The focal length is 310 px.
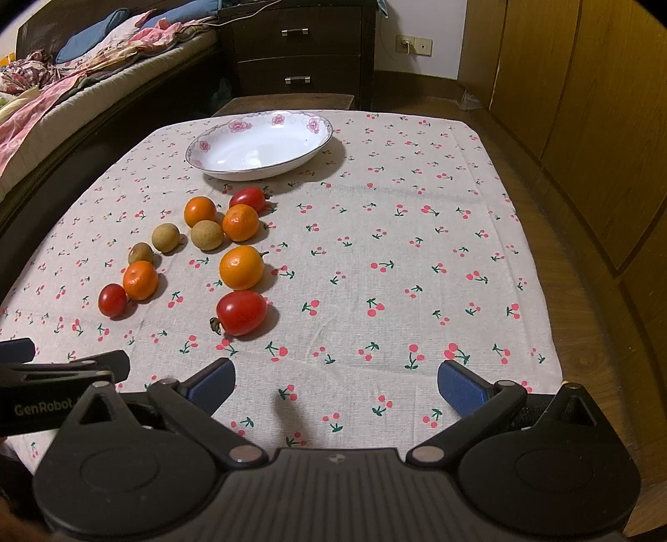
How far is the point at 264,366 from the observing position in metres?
0.202

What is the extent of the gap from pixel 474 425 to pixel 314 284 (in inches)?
7.54

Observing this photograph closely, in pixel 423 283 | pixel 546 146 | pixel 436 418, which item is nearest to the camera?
pixel 436 418

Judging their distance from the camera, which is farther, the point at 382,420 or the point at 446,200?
the point at 446,200

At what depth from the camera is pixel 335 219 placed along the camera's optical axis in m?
0.292

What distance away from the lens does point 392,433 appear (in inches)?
6.86

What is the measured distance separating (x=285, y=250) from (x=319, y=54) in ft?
3.345

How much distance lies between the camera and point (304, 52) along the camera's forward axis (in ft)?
2.881

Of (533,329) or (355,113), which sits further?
(355,113)

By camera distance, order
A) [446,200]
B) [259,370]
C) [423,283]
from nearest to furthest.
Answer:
[259,370] → [423,283] → [446,200]

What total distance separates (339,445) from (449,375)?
0.286 feet

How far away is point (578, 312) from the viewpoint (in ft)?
1.806

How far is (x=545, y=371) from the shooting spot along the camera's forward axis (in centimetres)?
19.0

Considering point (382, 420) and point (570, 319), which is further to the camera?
point (570, 319)

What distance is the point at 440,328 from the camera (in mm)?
217

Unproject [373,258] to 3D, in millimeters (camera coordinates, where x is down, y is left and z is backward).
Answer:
(-27, -32, -262)

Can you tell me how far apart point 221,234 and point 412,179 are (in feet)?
0.710

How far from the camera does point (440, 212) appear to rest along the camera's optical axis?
0.976 ft

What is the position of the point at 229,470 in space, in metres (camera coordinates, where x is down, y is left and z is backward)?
(0.036, 0.022, -0.053)

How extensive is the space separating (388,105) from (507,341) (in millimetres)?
1301

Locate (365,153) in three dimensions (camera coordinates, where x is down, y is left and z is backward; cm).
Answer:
(-17.7, -3.8, -37.5)

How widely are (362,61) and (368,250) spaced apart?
3.346 ft

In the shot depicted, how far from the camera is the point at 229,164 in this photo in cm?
35.9
